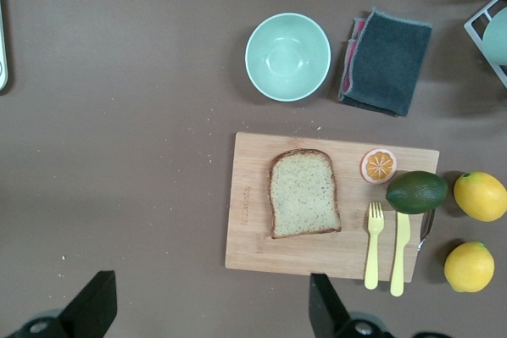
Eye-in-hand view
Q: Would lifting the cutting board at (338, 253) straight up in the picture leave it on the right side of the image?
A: yes
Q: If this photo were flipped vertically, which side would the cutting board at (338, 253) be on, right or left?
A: right
